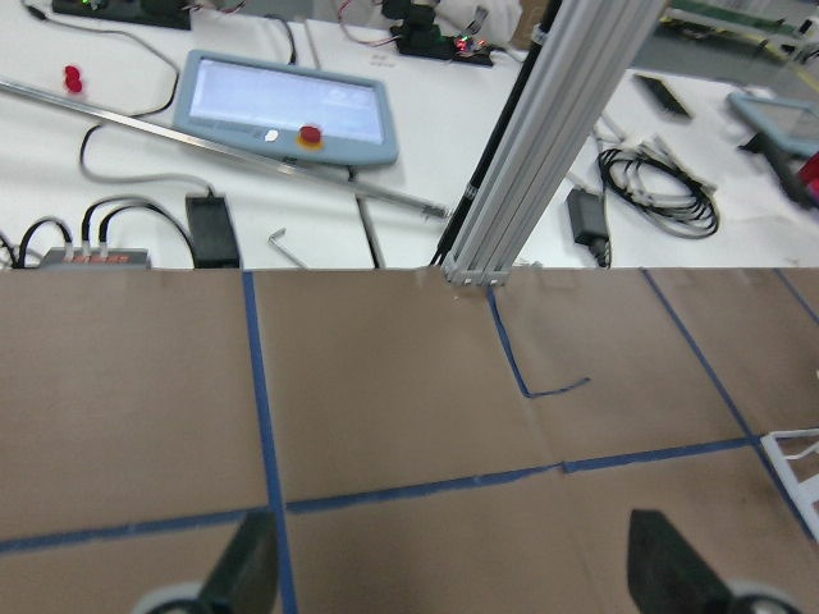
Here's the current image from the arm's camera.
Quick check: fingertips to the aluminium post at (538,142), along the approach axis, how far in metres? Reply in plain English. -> 0.350 meters.
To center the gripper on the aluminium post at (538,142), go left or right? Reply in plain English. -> Right!
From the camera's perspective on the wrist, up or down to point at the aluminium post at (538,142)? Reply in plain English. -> The answer is up.
